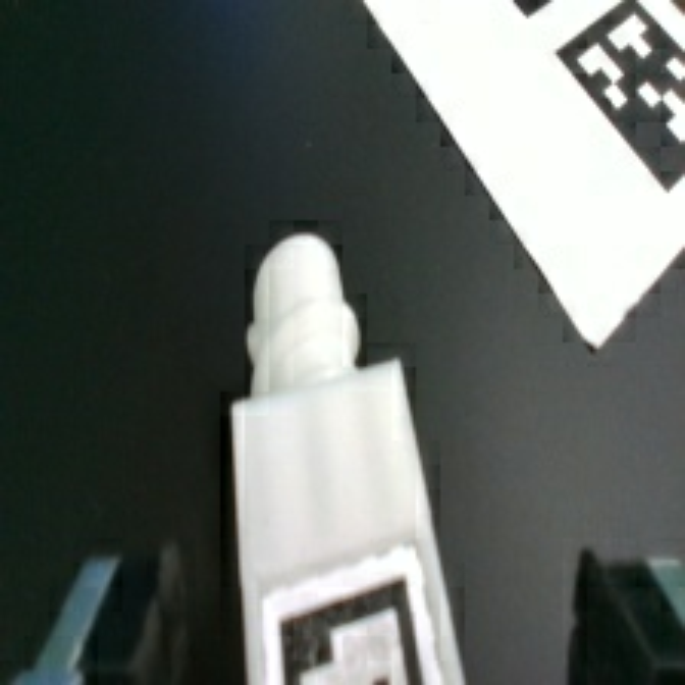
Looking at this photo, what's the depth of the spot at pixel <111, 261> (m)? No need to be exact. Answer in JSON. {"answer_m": 0.13}
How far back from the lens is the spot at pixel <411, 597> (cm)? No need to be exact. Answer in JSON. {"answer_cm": 7}
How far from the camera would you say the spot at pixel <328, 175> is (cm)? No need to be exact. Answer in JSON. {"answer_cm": 15}
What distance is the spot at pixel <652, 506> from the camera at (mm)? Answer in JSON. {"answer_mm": 116}
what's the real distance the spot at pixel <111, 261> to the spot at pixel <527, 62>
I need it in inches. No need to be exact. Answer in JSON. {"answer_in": 6}
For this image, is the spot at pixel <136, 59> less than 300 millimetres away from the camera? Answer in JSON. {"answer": true}
